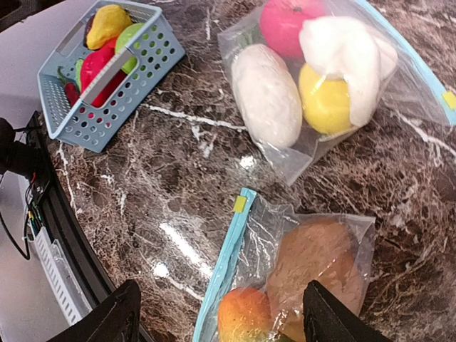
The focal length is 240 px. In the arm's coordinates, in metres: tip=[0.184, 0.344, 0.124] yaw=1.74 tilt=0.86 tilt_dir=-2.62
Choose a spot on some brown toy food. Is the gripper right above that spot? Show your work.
Brown toy food: at (315, 252)
Spot straight below the gripper: (271, 274)
Gap right in the picture ≈ 0.039 m
Gap up in the picture ≈ 0.016 m
Picture right, in the arm's axes = (cos(yaw), sin(yaw)) = (cos(1.74), sin(1.74)) = (-0.168, 0.986)
Picture up, in the arm's axes = (-sin(yaw), cos(yaw)) = (-0.986, -0.168)
Move = gap right * picture right + gap up * picture up = 0.039 * (-0.168, 0.986) + 0.016 * (-0.986, -0.168) = (-0.022, 0.036) m
Goal = tip + move = (0.184, 0.344) + (-0.022, 0.036) = (0.162, 0.380) m
Length of the move = sqrt((-0.022)^2 + 0.036^2) = 0.042 m
Lined up (within 0.02 m)? 0.042 >= 0.02, so no
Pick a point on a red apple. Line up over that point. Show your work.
Red apple: at (282, 18)
Spot straight below the gripper: (271, 274)
Gap right in the picture ≈ 0.044 m
Gap up in the picture ≈ 0.217 m
Picture right, in the arm's axes = (cos(yaw), sin(yaw)) = (cos(1.74), sin(1.74)) = (-0.168, 0.986)
Picture up, in the arm's axes = (-sin(yaw), cos(yaw)) = (-0.986, -0.168)
Move = gap right * picture right + gap up * picture up = 0.044 * (-0.168, 0.986) + 0.217 * (-0.986, -0.168) = (-0.221, 0.007) m
Goal = tip + move = (0.184, 0.344) + (-0.221, 0.007) = (-0.037, 0.351) m
Length of the move = sqrt((-0.221)^2 + 0.007^2) = 0.221 m
Lined up already (within 0.02 m)? 0.221 >= 0.02, so no
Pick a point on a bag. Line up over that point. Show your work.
Bag: at (279, 268)
Spot straight below the gripper: (271, 274)
Gap right in the picture ≈ 0.013 m
Gap up in the picture ≈ 0.006 m
Picture right, in the arm's axes = (cos(yaw), sin(yaw)) = (cos(1.74), sin(1.74)) = (-0.168, 0.986)
Picture up, in the arm's axes = (-sin(yaw), cos(yaw)) = (-0.986, -0.168)
Move = gap right * picture right + gap up * picture up = 0.013 * (-0.168, 0.986) + 0.006 * (-0.986, -0.168) = (-0.008, 0.012) m
Goal = tip + move = (0.184, 0.344) + (-0.008, 0.012) = (0.176, 0.356) m
Length of the move = sqrt((-0.008)^2 + 0.012^2) = 0.014 m
Lined up already (within 0.02 m)? 0.014 < 0.02, so yes
